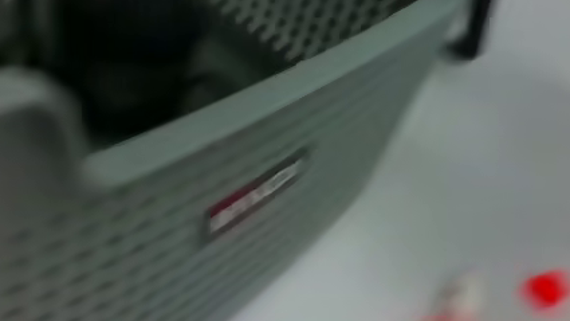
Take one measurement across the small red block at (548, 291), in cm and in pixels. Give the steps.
True size: about 1.7 cm
Opposite edges: (543, 274), (552, 306)
Apparent size = sqrt((552 - 543)^2 + (306 - 274)^2) = 33 px
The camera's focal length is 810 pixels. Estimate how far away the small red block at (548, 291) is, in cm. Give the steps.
Distance from the camera = focal length * true size / apparent size = 810 * 1.7 / 33 = 41.7 cm
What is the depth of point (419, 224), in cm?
45.2
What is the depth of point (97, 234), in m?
0.214
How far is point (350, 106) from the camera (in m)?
0.303
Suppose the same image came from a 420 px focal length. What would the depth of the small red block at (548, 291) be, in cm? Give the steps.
Distance from the camera = focal length * true size / apparent size = 420 * 1.7 / 33 = 21.6 cm
